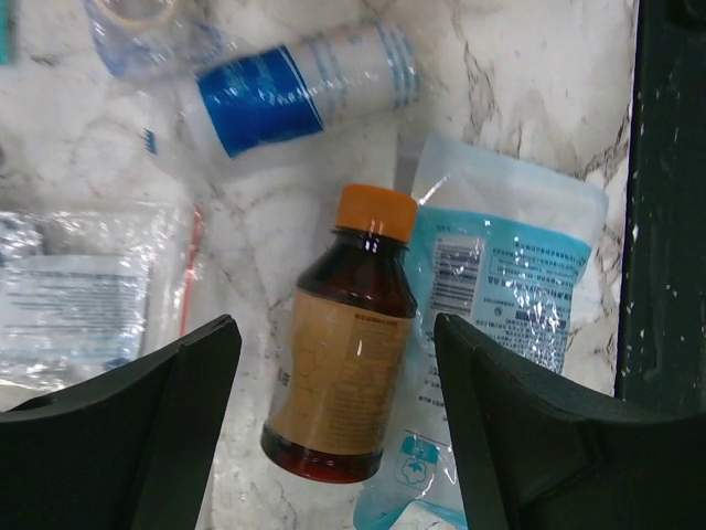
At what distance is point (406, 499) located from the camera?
0.525 ft

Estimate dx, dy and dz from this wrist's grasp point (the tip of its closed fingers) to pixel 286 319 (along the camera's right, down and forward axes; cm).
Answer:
(-2.2, 0.2, 2.9)

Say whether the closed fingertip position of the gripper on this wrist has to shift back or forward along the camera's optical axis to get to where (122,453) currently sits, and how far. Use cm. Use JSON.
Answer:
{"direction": "back", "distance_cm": 7.3}

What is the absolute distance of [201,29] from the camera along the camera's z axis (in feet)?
0.521

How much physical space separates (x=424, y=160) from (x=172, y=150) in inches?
3.74

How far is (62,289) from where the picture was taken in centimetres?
15.7

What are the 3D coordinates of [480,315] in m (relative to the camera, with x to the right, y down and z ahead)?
(0.047, 0.017, 0.166)

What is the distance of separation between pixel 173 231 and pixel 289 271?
48 mm

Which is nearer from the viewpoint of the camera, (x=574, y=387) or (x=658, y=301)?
(x=574, y=387)

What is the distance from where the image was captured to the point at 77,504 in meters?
0.065

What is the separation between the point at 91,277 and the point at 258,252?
0.063 meters

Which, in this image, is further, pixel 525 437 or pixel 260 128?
pixel 260 128

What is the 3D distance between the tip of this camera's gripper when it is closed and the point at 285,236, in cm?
4.8

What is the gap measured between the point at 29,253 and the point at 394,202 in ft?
0.432

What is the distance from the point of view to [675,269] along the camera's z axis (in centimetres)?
20.4

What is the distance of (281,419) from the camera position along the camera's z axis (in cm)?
14.4

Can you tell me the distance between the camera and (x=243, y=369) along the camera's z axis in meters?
0.177

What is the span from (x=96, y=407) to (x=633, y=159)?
0.227 meters

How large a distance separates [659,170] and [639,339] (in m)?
0.080

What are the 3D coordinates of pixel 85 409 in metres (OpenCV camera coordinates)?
(-0.045, 0.023, 0.070)

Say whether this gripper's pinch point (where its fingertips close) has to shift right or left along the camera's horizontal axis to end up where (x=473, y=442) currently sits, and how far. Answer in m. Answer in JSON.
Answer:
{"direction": "right", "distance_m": 0.036}

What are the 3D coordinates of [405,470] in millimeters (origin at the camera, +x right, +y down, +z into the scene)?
(18, 75, 161)

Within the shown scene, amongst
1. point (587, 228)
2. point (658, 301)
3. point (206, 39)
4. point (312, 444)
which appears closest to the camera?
point (312, 444)

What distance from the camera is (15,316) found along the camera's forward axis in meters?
0.152

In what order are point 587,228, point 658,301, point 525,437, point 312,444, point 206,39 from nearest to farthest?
point 525,437
point 312,444
point 206,39
point 587,228
point 658,301

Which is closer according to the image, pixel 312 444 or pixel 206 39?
pixel 312 444

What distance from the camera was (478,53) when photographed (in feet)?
0.611
